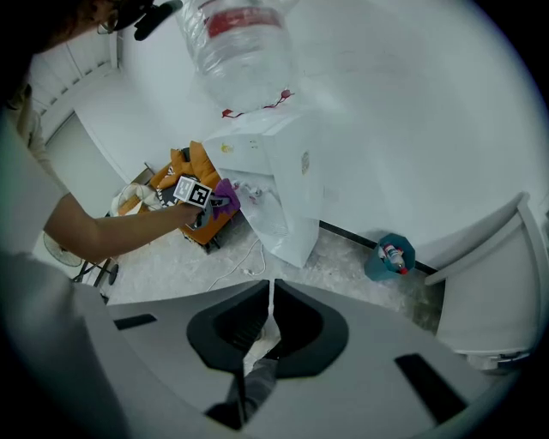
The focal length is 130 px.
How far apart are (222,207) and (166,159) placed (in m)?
2.470

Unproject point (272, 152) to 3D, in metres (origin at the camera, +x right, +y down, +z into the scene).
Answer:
(-0.007, -0.131, 0.253)

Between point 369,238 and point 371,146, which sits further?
point 369,238

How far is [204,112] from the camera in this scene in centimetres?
76.9

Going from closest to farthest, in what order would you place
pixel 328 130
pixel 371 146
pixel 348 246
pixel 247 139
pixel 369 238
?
pixel 247 139 → pixel 371 146 → pixel 328 130 → pixel 369 238 → pixel 348 246

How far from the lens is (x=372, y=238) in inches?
29.20

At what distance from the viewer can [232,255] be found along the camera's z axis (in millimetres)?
1038

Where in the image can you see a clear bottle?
(242, 42)

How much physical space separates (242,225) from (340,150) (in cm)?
99.9

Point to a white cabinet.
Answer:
(489,292)

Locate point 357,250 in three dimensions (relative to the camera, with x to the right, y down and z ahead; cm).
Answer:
(60.3, 26.3, 84.8)

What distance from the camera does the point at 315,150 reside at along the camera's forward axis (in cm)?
39.8

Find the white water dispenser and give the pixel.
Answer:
(276, 184)

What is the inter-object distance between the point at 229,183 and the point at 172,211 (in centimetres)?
21.9

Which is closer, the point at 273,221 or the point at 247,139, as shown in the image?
the point at 247,139

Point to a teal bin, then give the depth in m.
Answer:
(390, 256), 0.543 m

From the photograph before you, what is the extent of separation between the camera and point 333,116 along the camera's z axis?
0.402 meters

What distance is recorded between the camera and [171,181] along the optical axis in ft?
4.340

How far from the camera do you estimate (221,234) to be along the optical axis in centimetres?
119.1

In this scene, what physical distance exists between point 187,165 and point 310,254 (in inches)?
64.73

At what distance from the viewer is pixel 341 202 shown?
2.306 ft
